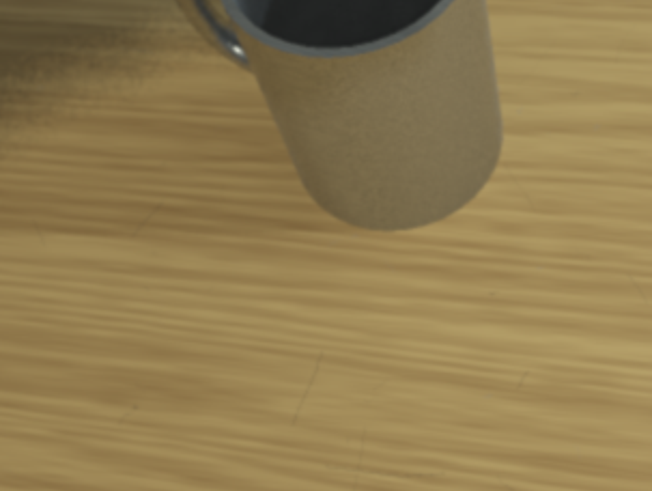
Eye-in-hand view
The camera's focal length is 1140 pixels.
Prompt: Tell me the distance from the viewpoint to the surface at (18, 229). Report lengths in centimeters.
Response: 42.3

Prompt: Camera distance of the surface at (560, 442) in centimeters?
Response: 34.1

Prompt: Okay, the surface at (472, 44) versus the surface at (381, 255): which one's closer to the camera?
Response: surface at (472, 44)

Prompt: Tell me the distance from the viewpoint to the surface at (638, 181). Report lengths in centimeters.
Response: 37.9

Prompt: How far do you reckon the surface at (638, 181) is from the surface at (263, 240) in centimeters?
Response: 13.0

